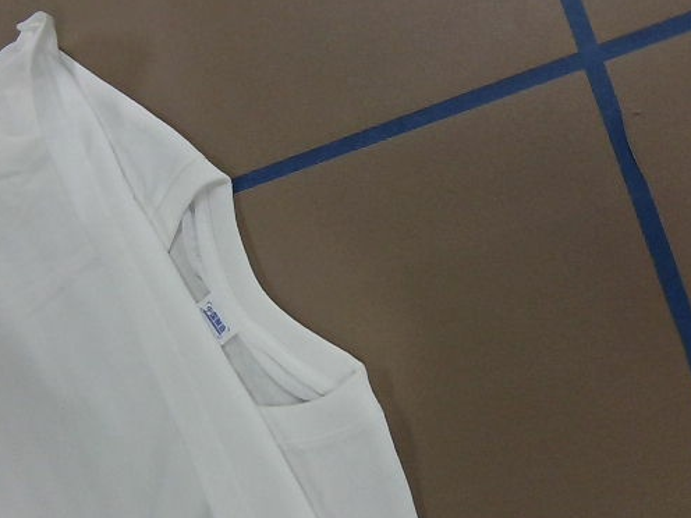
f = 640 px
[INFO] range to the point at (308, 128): 0.39 m.
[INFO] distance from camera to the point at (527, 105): 0.35 m.
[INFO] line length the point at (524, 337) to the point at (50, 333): 0.30 m.
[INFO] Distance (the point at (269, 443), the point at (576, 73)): 0.27 m.
